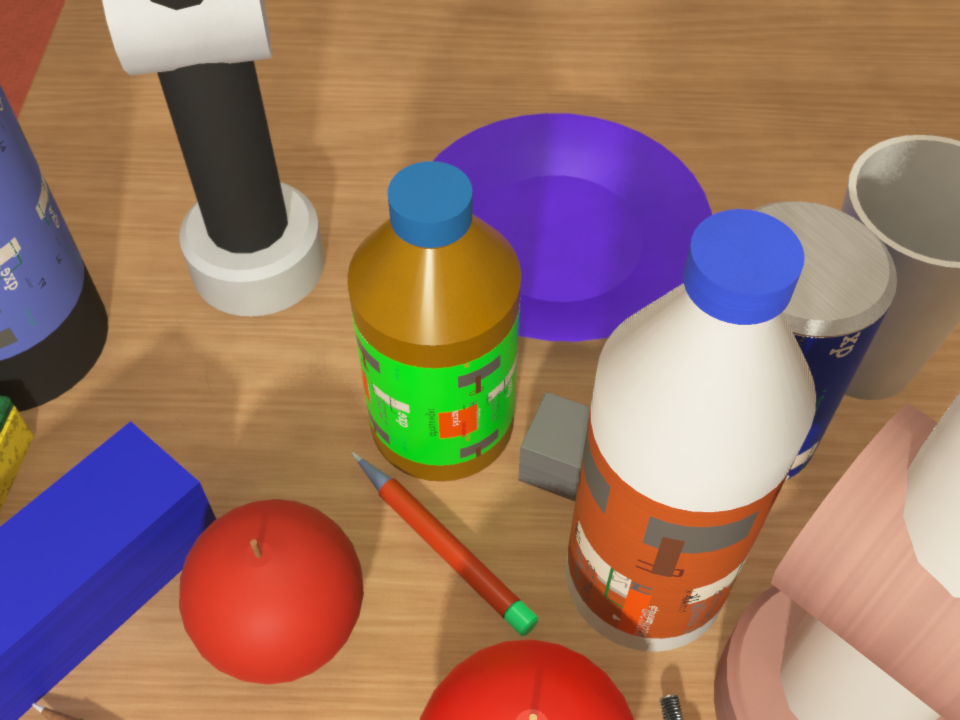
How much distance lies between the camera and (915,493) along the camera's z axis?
0.282m

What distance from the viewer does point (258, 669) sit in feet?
1.277

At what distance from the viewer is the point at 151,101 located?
2.050 feet

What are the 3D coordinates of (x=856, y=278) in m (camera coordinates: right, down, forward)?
(0.139, -0.030, 0.391)

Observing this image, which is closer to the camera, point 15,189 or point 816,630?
point 816,630

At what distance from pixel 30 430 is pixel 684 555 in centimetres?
30.7

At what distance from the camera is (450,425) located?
44.1 cm

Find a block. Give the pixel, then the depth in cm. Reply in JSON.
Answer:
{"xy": [555, 446], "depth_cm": 45.5}

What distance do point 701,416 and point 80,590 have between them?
9.73 inches

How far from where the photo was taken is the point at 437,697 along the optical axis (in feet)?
1.209

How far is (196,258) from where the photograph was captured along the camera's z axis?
20.13 inches

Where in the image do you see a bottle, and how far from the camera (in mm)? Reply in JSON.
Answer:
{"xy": [436, 327], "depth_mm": 391}

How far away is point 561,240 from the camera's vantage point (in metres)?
0.558

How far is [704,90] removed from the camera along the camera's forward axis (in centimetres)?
63.1

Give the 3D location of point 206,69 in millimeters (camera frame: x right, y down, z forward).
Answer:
(-109, -115, 421)

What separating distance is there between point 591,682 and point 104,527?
198 millimetres

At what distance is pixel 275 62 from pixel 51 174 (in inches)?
5.84

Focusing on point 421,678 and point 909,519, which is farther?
point 421,678

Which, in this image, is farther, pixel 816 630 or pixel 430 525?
pixel 430 525
